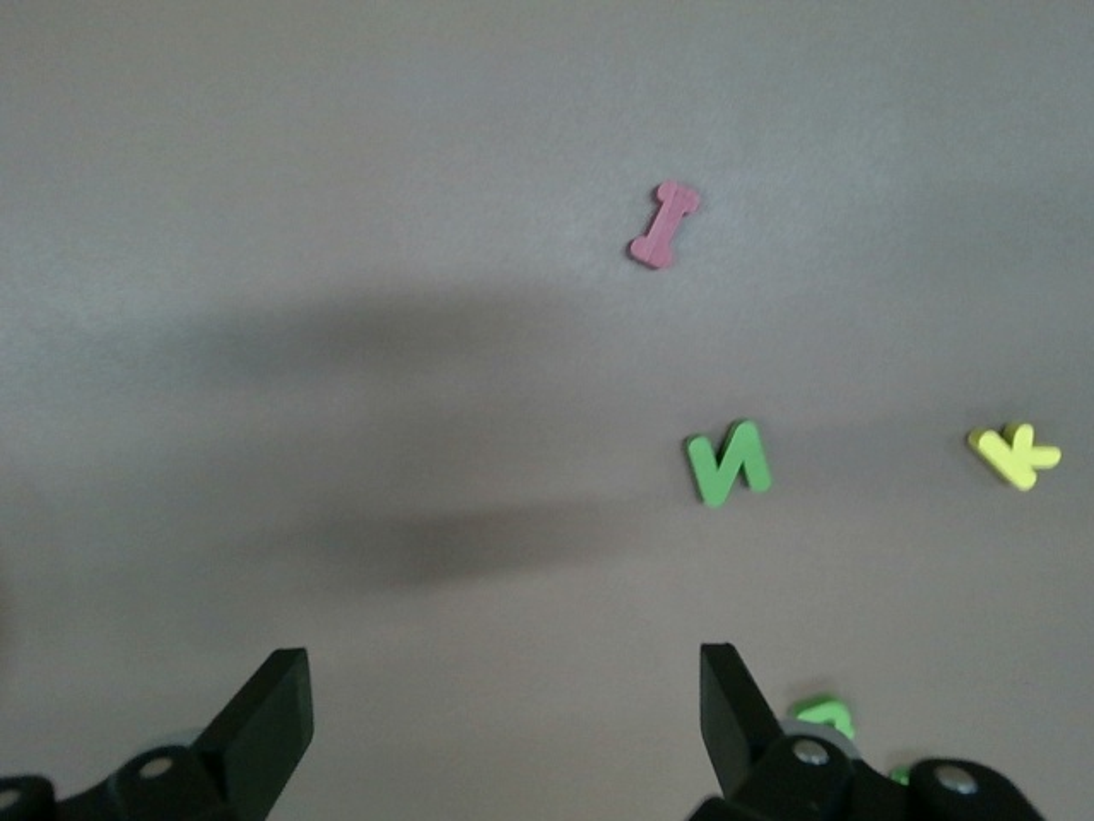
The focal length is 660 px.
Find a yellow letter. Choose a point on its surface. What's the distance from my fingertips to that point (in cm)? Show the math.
Where the fingertips would meet: at (506, 654), depth ≈ 16.4 cm
Yellow letter: at (1014, 455), depth ≈ 27.8 cm
Forward = object depth − fingertip depth = 27.8 − 16.4 = 11.4 cm
Right of the fingertips ≈ 20.8 cm
Down from the fingertips ≈ -4.2 cm
Distance = √(forward² + right² + down²) = √(11.4² + 20.8² + (-4.2)²) = 24.1 cm
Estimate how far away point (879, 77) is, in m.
0.254
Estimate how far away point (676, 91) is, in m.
0.253
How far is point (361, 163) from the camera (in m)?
0.256
